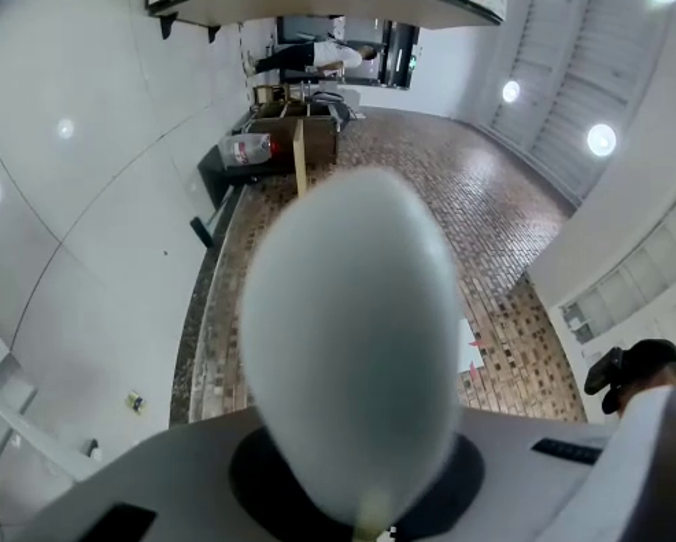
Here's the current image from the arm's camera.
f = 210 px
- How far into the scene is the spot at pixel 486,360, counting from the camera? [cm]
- Estimated at 95.8 cm.
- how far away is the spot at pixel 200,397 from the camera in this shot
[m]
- Maybe 0.825 m.
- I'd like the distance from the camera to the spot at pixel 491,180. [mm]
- 2383 mm, roughly.
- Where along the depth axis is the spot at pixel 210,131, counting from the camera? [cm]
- Somewhere near 135.8 cm.
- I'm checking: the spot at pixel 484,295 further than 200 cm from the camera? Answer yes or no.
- No.
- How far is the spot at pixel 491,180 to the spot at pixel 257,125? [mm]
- 3028 mm or so.
